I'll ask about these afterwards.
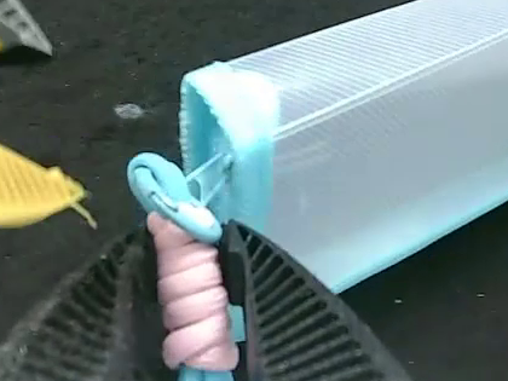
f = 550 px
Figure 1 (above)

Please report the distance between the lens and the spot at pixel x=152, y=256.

12.1 centimetres.

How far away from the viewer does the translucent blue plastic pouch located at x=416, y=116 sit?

17.8 centimetres.

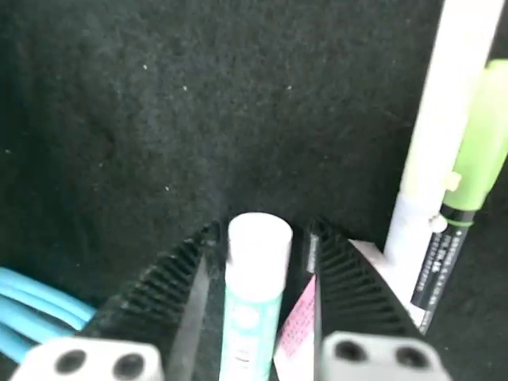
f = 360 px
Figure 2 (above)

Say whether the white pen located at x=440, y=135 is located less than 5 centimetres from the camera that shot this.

No.

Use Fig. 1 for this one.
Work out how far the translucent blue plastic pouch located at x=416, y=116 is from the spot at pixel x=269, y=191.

6.0 centimetres.

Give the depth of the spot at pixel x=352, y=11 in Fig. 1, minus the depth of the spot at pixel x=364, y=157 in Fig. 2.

21.9 centimetres.

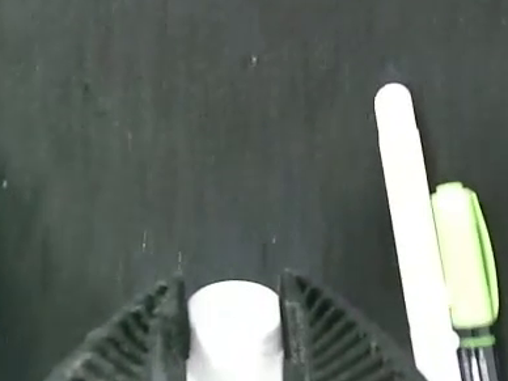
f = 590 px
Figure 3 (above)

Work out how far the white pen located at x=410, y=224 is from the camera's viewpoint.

17.8 centimetres.

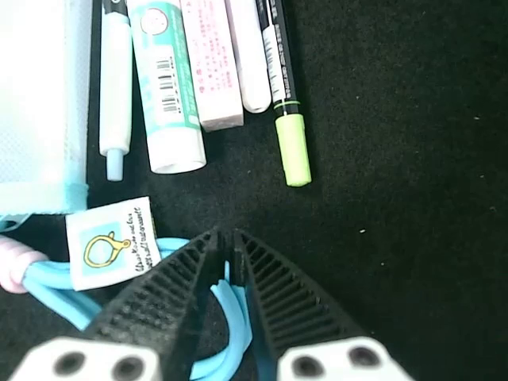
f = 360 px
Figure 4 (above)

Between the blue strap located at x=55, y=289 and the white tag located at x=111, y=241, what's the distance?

2.6 centimetres.

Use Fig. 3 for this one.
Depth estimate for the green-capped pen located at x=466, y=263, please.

17.2 centimetres.

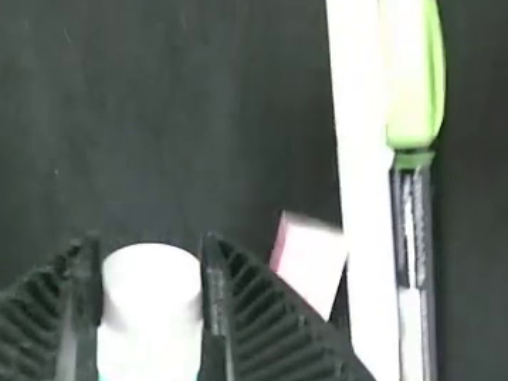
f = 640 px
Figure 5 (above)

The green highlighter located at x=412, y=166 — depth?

16.7 centimetres.

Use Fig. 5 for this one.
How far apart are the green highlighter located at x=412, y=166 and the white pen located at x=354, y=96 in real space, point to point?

2.3 centimetres.

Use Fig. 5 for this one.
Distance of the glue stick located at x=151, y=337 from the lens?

12.5 centimetres.

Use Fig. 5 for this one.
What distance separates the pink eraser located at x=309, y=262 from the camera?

17.1 centimetres.

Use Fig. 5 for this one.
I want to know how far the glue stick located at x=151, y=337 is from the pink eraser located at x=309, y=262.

5.8 centimetres.

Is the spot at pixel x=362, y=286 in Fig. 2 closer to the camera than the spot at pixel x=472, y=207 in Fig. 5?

Yes.

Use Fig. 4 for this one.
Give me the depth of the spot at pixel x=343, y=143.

13.9 centimetres.

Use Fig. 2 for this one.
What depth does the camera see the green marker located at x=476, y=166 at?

10.2 centimetres.

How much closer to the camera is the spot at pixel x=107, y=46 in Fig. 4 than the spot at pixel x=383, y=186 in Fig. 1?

5.3 centimetres.

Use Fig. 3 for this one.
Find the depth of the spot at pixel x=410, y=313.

17.5 centimetres.

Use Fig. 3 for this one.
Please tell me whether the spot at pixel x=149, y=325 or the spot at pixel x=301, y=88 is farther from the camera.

The spot at pixel x=301, y=88.

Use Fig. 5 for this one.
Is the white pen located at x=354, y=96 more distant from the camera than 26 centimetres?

No.

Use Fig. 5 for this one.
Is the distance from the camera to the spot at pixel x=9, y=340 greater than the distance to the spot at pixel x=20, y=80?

No.

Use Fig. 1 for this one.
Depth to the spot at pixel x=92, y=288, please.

10.2 centimetres.

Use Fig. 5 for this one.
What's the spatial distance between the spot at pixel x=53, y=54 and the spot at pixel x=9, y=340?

9.5 centimetres.

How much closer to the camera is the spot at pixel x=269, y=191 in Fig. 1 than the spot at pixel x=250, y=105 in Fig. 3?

4.3 centimetres.

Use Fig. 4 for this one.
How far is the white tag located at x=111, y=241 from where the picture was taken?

12.9 centimetres.

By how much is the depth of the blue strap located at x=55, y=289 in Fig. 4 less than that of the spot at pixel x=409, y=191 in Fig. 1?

8.3 centimetres.

